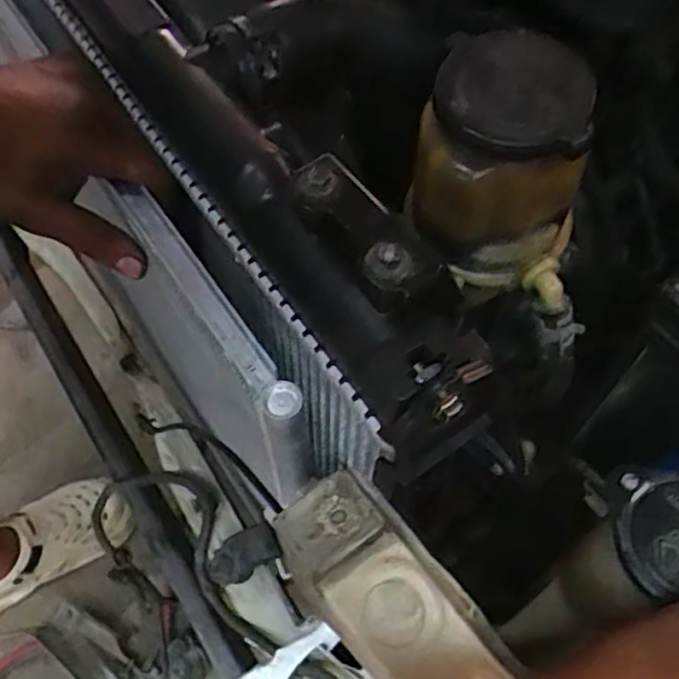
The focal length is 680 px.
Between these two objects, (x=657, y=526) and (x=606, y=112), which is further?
(x=606, y=112)

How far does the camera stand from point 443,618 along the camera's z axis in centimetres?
26.5

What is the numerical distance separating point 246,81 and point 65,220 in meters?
0.130

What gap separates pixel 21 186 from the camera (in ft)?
1.205

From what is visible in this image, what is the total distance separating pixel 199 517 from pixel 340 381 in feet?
1.277

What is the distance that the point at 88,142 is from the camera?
1.167 feet

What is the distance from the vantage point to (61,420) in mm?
1207

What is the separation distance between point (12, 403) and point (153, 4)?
101.8 centimetres

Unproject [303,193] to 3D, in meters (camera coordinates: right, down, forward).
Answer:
(-0.016, -0.064, 0.301)

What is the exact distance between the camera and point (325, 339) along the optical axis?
0.313 metres

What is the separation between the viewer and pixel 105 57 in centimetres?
40.3

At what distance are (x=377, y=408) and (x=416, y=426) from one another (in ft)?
0.065

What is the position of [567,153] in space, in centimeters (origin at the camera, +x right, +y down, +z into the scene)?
(9.6, -7.8, 28.7)

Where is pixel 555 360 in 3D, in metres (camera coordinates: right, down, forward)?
(0.112, 0.011, 0.354)

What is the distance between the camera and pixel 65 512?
41.96 inches

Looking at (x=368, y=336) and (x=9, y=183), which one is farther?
(x=9, y=183)

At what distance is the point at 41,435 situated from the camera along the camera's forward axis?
1195 mm

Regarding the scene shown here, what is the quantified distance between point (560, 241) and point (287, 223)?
5.72 inches

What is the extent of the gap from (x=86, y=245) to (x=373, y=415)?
8.21 inches

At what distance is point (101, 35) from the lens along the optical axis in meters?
0.397

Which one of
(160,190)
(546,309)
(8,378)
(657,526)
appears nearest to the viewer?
(657,526)

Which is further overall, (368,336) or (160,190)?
(160,190)

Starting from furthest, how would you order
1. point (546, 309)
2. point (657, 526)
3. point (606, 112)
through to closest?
point (606, 112) > point (546, 309) > point (657, 526)
